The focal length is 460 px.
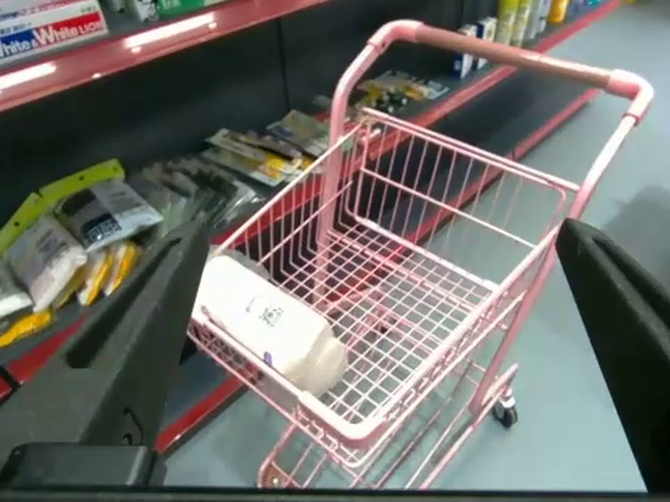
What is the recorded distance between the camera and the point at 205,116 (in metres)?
1.176

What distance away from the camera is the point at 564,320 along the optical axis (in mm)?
1429

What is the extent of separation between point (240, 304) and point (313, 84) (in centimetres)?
100.6

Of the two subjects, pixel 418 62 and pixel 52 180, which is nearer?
pixel 52 180

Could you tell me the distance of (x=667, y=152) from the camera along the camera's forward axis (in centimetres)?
214.1

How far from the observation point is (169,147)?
1146 millimetres

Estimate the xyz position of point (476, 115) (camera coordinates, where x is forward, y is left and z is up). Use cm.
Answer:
(188.8, -59.0, 56.5)

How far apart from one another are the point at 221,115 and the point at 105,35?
0.556 metres

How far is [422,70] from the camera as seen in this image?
4.875 ft

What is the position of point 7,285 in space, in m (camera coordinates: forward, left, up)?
(0.861, 0.607, -0.064)

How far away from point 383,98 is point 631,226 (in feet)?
3.913

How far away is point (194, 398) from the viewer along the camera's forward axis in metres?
1.154

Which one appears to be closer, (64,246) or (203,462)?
(64,246)

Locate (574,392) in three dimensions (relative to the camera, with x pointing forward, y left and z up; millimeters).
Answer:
(1282, -680, -403)

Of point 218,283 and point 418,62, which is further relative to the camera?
point 418,62

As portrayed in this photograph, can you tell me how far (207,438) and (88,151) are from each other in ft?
2.524

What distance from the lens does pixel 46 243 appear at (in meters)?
0.889

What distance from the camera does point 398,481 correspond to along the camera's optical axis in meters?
1.113

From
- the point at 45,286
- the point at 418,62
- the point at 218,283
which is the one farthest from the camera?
the point at 418,62

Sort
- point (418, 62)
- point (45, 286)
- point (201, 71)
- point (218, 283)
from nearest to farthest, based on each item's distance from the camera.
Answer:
point (218, 283)
point (45, 286)
point (201, 71)
point (418, 62)

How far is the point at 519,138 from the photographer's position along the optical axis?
1906mm

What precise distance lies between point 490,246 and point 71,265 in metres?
1.377

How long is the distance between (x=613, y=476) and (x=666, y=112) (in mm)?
2076
